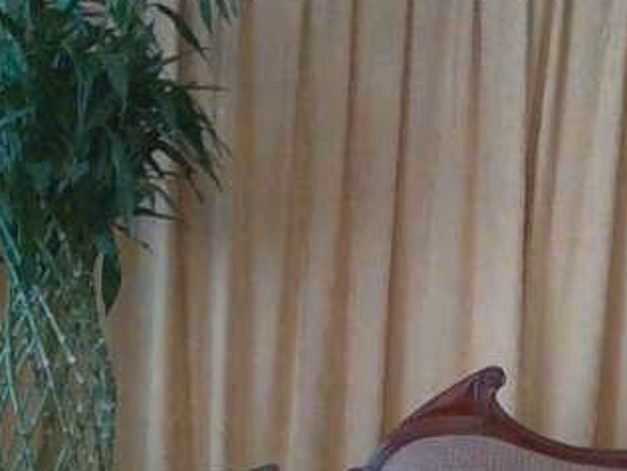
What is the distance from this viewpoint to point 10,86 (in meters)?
1.784

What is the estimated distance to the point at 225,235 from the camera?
8.256ft

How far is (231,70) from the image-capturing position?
255.5 cm

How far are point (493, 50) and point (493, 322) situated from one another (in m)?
0.834

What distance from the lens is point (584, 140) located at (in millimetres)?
2327

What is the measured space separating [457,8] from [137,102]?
1085 mm

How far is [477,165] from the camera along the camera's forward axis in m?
2.381

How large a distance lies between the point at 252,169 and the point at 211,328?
0.511 meters

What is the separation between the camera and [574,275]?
2.296m

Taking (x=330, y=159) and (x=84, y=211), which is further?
(x=330, y=159)

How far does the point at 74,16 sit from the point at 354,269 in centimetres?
105.9

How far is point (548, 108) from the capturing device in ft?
7.703

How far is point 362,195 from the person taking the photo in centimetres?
244.5

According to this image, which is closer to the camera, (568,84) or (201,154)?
(201,154)

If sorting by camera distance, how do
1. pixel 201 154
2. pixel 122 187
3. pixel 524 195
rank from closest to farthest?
pixel 122 187 < pixel 201 154 < pixel 524 195

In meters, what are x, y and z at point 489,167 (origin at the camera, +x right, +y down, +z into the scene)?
(0.538, -0.206, 2.367)

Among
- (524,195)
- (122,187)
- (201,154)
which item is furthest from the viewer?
(524,195)

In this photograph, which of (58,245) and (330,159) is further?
(330,159)

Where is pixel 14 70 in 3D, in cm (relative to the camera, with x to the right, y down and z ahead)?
(-62.2, -34.3, 178.4)

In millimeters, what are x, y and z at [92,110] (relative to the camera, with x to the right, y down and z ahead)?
(-480, -272, 1838)

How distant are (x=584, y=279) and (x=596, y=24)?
77.9 cm

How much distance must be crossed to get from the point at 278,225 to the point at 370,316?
1.324 ft

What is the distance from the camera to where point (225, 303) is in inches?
97.77
